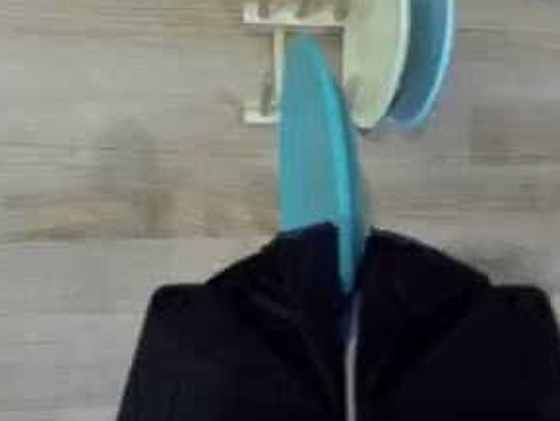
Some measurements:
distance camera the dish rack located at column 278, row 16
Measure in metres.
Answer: 0.471 metres
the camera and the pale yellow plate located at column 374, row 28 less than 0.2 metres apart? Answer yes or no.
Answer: No
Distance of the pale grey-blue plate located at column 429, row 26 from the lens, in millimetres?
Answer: 385 millimetres
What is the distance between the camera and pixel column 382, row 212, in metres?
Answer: 0.467 metres
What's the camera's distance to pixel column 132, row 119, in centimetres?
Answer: 47.0 centimetres
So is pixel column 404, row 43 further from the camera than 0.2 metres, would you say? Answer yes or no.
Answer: Yes
